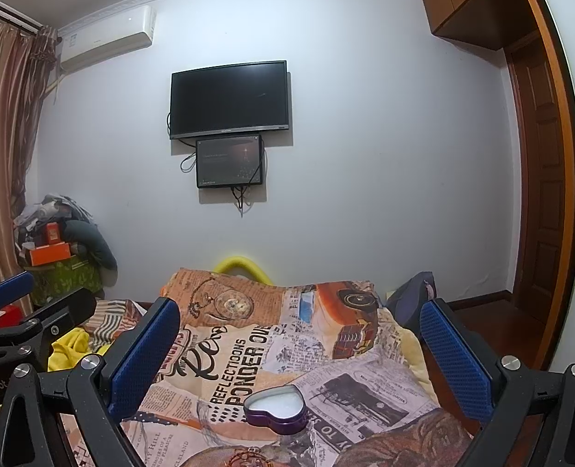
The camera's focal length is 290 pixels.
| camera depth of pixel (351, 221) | 1.70 metres |
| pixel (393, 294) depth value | 1.67 metres |
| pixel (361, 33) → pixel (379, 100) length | 0.51 metres |
